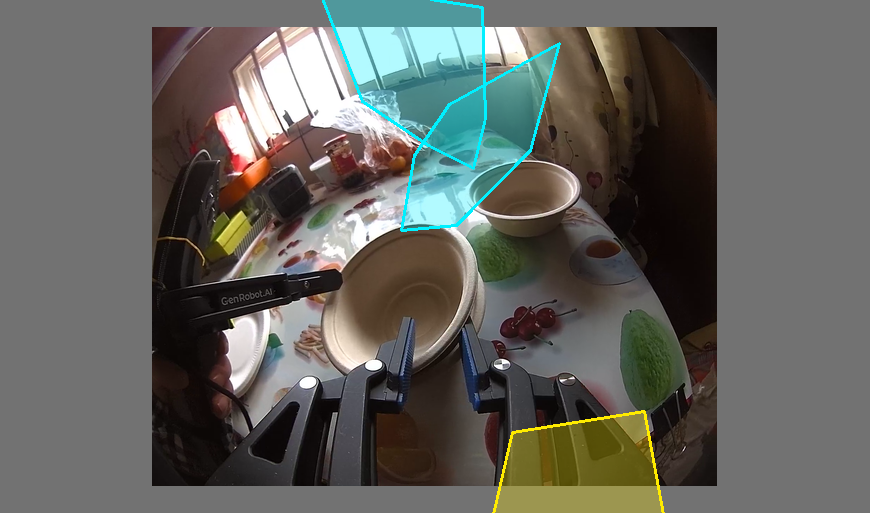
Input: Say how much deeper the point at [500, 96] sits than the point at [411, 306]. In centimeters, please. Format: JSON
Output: {"result_cm": 33.7}
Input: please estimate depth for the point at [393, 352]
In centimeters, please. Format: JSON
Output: {"result_cm": 8.9}
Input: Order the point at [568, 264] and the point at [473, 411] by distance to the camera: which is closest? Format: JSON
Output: {"result": "point at [473, 411]"}
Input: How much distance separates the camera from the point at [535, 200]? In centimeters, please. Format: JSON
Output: {"result_cm": 24.8}
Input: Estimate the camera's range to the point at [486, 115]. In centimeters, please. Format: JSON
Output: {"result_cm": 57.0}
